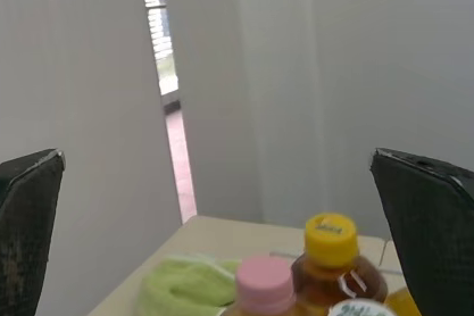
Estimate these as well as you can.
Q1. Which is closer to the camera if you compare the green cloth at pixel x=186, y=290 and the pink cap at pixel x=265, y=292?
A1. the pink cap

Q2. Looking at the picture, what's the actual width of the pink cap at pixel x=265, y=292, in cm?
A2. 2.8 cm

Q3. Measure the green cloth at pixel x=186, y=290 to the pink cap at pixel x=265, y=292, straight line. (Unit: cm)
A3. 37.8 cm

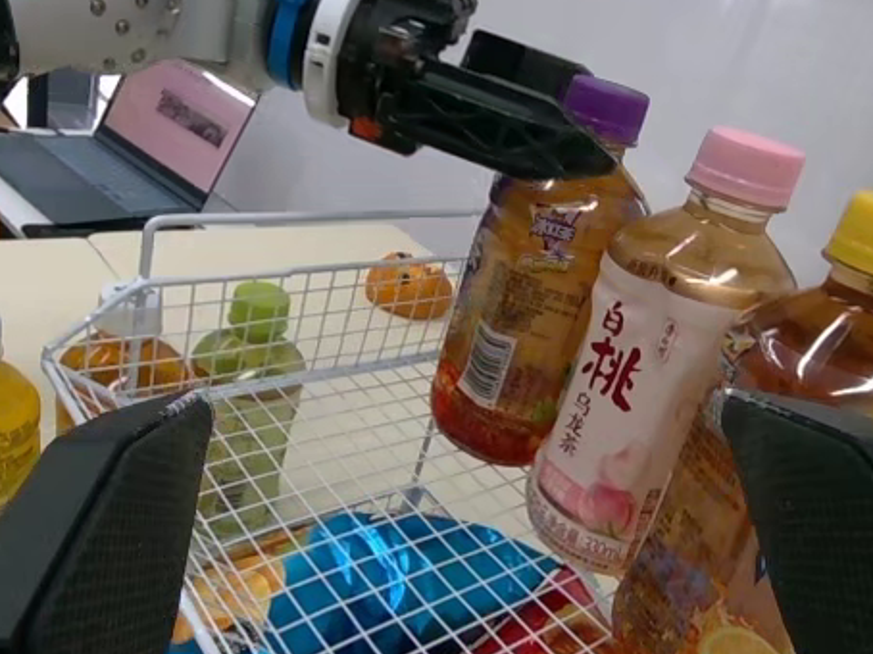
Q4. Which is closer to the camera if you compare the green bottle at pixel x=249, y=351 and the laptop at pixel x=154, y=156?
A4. the green bottle

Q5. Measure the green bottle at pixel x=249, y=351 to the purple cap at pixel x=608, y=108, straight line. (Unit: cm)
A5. 21.2 cm

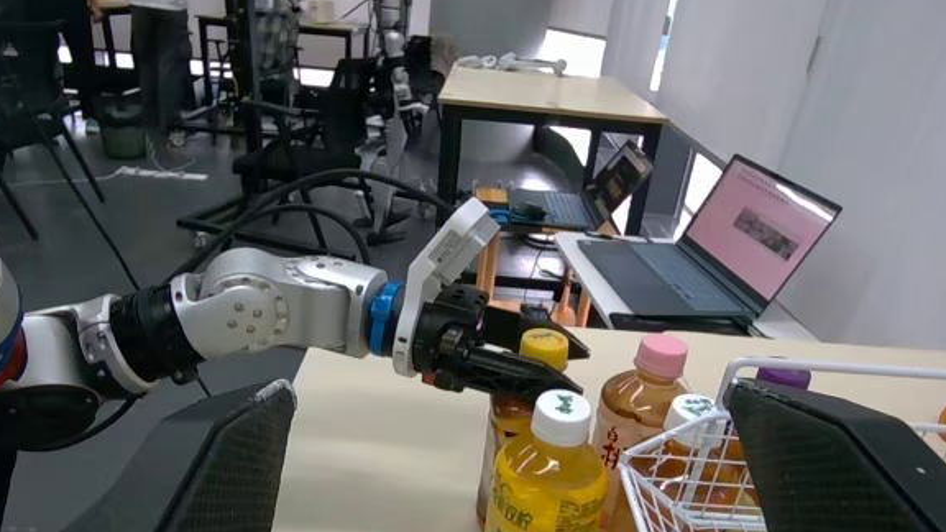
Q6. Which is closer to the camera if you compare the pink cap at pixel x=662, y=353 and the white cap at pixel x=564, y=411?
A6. the white cap

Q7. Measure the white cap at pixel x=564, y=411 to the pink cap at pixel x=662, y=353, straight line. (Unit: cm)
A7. 9.3 cm

